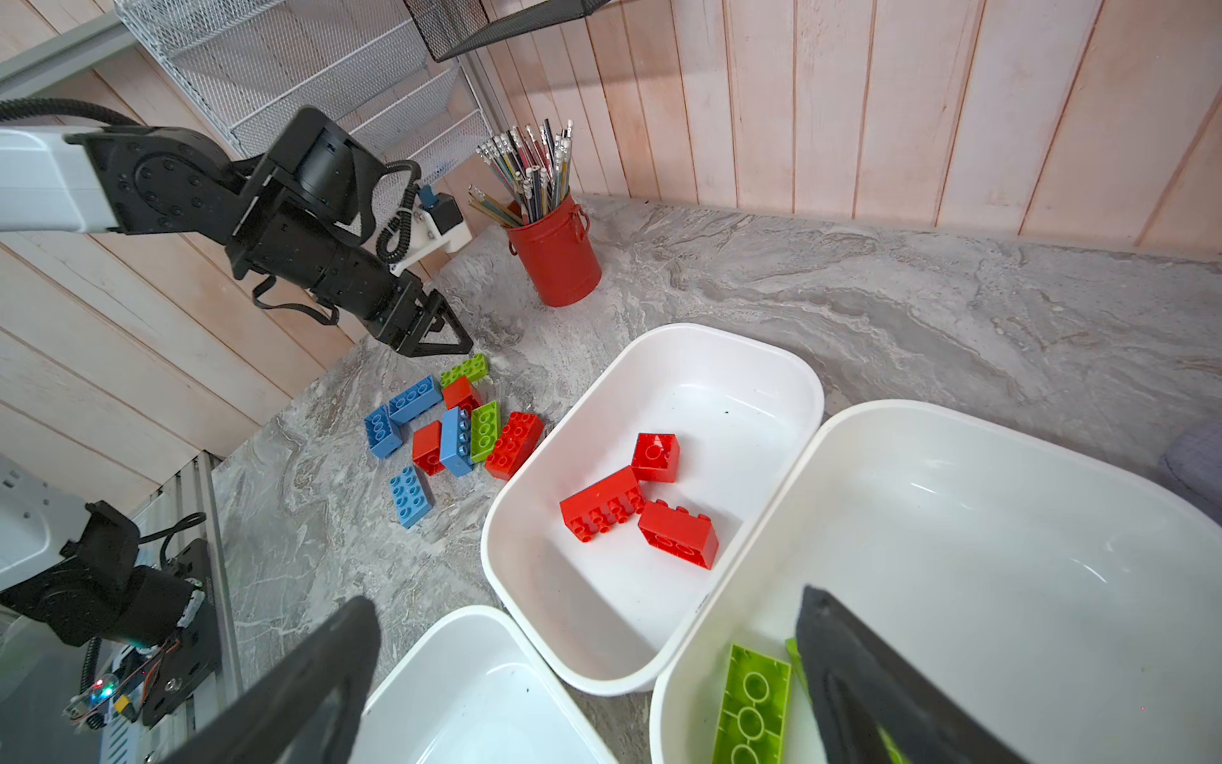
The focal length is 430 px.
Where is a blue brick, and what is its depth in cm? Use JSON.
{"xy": [417, 399], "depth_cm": 52.7}
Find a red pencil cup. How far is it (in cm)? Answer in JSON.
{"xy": [549, 245], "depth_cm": 50.9}
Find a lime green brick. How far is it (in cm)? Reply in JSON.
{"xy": [753, 701], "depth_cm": 22.7}
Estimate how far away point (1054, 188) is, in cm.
36.4
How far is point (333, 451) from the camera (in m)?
0.56
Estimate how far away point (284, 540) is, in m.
0.49
